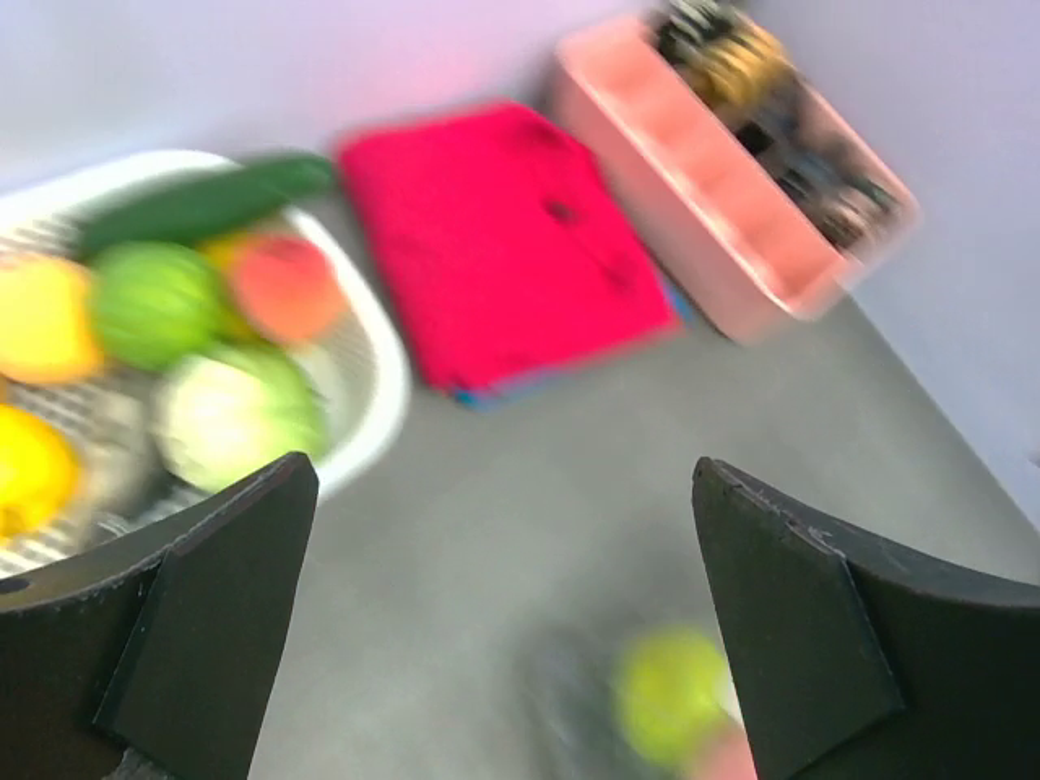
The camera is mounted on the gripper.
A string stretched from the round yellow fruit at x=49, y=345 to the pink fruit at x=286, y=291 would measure 137 mm.
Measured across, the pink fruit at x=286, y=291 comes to 59 mm.
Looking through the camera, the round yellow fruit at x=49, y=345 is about 363 mm away.
